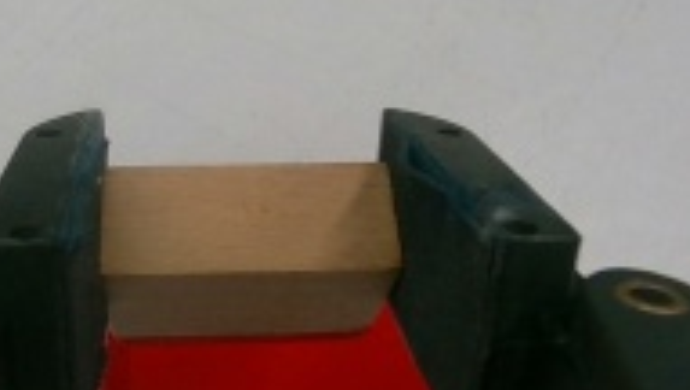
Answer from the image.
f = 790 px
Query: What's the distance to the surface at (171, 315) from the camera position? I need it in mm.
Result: 88 millimeters
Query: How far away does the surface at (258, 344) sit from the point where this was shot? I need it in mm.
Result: 155 millimeters
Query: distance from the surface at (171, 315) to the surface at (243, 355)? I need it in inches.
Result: 2.7 inches
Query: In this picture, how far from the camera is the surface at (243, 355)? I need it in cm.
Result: 15.4 centimeters
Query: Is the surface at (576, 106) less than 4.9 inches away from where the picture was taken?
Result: no
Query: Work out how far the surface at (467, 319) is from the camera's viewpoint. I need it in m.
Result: 0.074 meters
